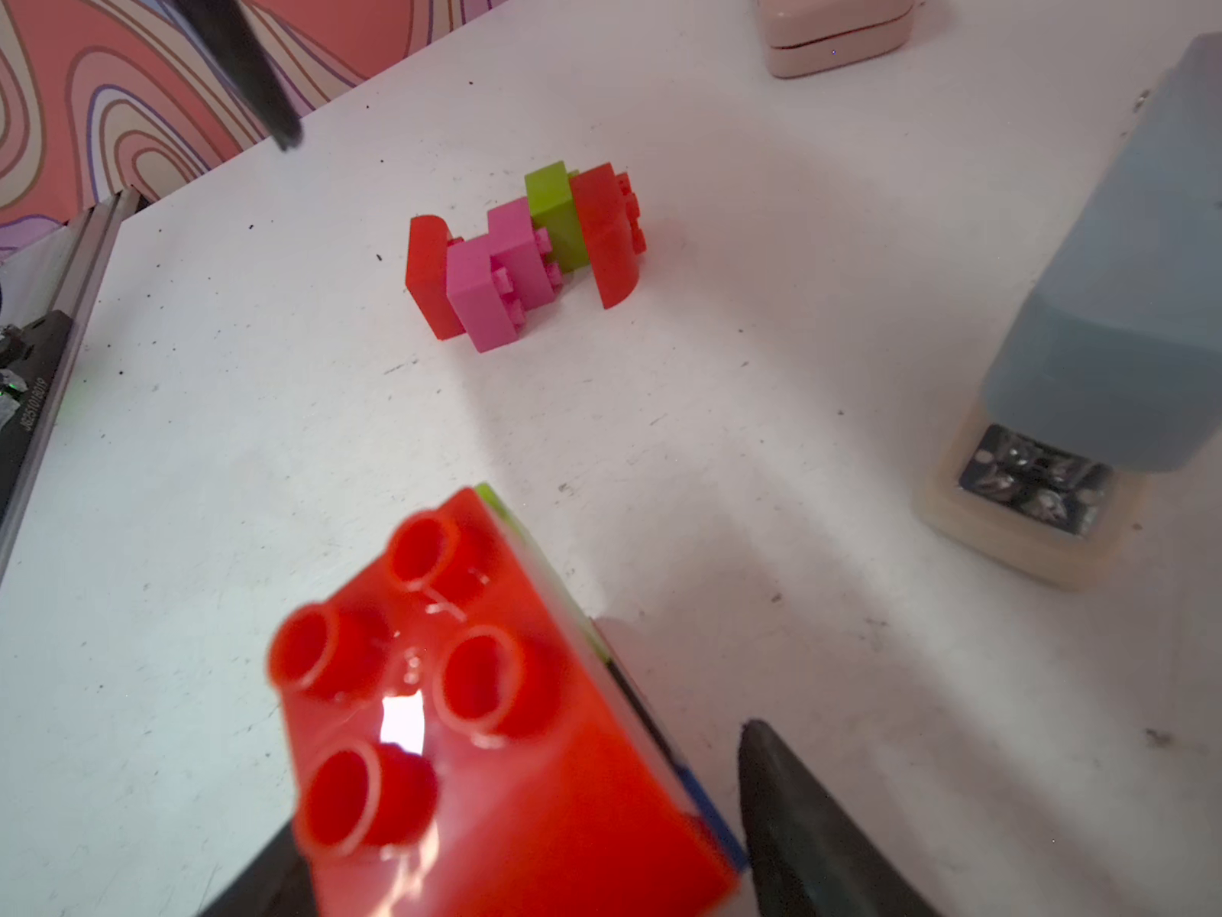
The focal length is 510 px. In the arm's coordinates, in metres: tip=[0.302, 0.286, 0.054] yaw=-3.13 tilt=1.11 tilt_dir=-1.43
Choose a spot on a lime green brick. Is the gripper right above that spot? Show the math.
Lime green brick: pixel (547, 186)
Spot straight below the gripper: (619, 782)
Error right in the picture: about -0.018 m
Error up in the picture: about 0.213 m
Picture right, in the arm's axes = (cos(yaw), sin(yaw)) = (cos(-3.13), sin(-3.13)) = (-1.000, -0.012)
Picture up, in the arm's axes = (-sin(yaw), cos(yaw)) = (0.012, -1.000)
Move = error right * picture right + error up * picture up = -0.018 * (-1.000, -0.012) + 0.213 * (0.012, -1.000) = (0.021, -0.213) m
Target = tip + move = (0.302, 0.286) + (0.021, -0.213) = (0.323, 0.073) m
Length of the move = sqrt(0.021^2 + (-0.213)^2) = 0.214 m
Lined up (within 0.02 m)? 0.214 >= 0.02, so no
